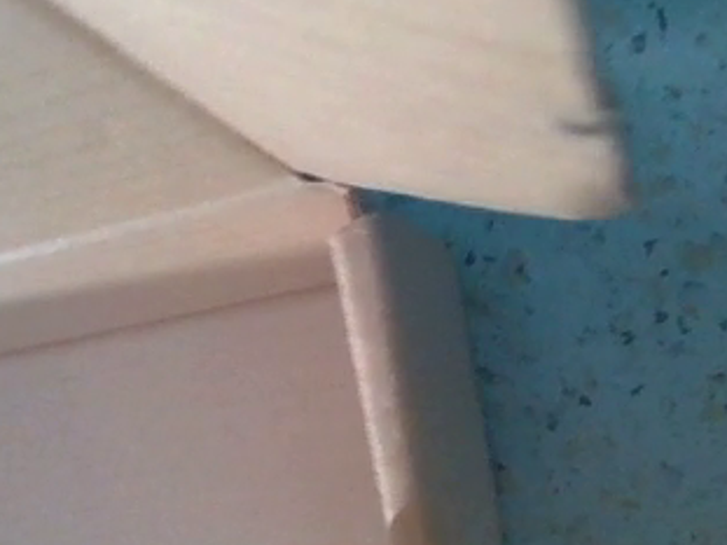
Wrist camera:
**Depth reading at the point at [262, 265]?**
124 mm

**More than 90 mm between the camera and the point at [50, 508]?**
Yep

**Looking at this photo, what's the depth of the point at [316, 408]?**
133 mm

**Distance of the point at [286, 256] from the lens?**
122 mm

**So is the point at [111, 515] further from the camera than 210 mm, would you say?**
Nope

